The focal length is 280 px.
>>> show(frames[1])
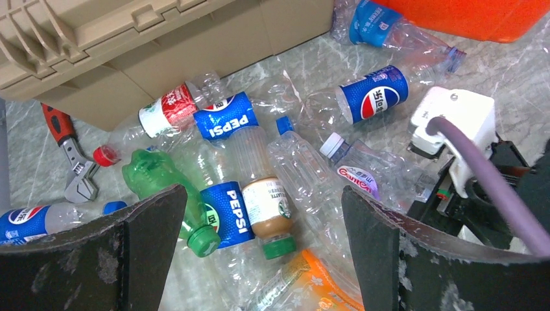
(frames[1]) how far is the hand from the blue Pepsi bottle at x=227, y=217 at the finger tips 20.0 centimeters.
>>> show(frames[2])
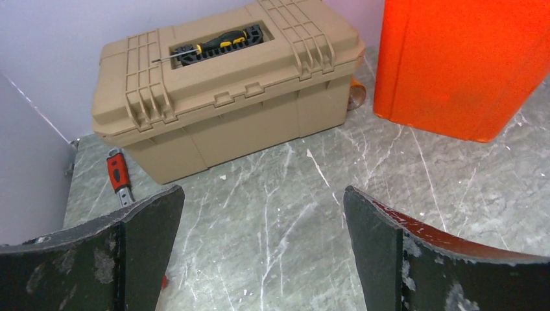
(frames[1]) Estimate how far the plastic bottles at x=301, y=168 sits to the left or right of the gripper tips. Right: 3.9 centimeters.
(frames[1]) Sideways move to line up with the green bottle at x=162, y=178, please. Left: 12.6 centimeters.
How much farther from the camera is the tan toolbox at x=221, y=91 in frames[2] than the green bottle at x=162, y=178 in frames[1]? 9.7 centimeters.
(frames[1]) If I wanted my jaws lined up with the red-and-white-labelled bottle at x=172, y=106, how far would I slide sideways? Left: 13.7 centimeters.
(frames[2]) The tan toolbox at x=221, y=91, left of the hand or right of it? Left.
